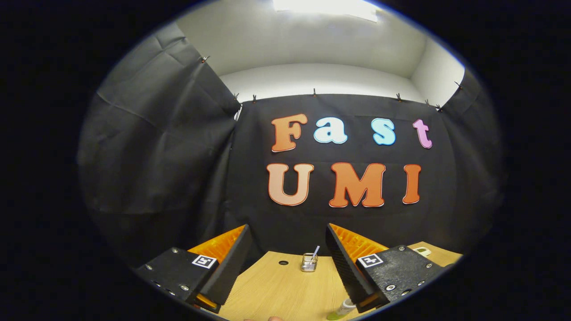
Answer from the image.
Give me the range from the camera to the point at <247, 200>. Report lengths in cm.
around 92 centimeters
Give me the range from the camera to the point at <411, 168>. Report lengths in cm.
around 74 centimeters
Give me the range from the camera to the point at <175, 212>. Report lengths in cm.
around 54 centimeters
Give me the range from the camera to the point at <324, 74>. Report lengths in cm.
around 172 centimeters
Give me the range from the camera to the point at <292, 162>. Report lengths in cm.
around 93 centimeters
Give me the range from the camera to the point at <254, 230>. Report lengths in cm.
around 85 centimeters
